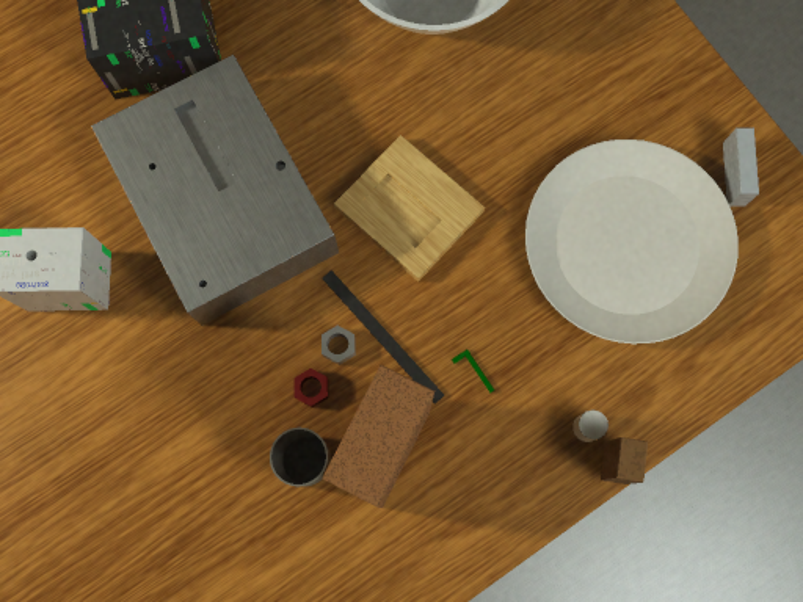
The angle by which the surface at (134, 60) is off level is 90°.
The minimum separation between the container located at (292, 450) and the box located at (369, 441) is 0.01 m.
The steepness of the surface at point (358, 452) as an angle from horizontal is 0°.
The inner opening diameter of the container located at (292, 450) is 0.04 m.
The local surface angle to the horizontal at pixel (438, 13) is 0°.
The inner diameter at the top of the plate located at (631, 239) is 0.17 m.
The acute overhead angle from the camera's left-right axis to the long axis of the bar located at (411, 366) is 48°.
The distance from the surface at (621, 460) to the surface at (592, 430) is 0.04 m.
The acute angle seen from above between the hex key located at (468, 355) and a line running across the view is 57°.
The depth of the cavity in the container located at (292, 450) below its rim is 0.05 m.
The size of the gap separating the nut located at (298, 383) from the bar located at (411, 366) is 0.05 m.
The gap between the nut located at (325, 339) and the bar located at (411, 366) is 0.01 m.
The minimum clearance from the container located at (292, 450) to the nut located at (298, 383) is 0.02 m.
